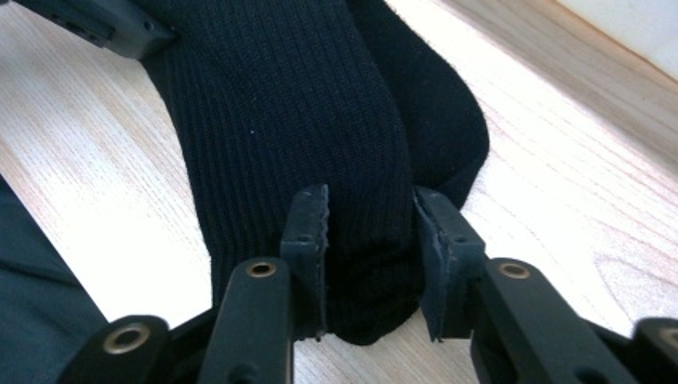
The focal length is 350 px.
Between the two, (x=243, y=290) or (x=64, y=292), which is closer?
(x=243, y=290)

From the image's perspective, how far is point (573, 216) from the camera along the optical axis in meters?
0.110

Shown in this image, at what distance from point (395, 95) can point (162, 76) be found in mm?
82

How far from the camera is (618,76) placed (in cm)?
11.6

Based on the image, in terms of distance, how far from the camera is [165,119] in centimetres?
14.0

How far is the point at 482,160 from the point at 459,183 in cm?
1.4

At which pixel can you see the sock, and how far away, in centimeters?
(304, 103), 10.0 centimeters

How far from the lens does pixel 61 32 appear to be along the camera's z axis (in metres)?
0.158

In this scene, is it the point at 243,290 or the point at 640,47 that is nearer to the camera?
the point at 243,290

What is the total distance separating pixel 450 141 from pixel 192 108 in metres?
0.083

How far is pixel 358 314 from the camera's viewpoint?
8.9 centimetres

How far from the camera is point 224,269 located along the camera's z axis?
102mm

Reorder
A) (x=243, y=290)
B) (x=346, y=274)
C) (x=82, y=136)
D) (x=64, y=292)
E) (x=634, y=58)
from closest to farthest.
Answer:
(x=243, y=290) < (x=346, y=274) < (x=634, y=58) < (x=82, y=136) < (x=64, y=292)

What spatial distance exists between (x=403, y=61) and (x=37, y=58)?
16.6 centimetres

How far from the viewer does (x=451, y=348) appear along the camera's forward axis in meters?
0.109

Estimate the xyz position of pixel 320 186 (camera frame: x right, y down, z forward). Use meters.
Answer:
(-0.005, -0.001, 0.096)

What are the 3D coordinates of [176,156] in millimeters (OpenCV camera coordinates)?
(-64, -14, 136)

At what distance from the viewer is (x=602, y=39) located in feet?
0.389
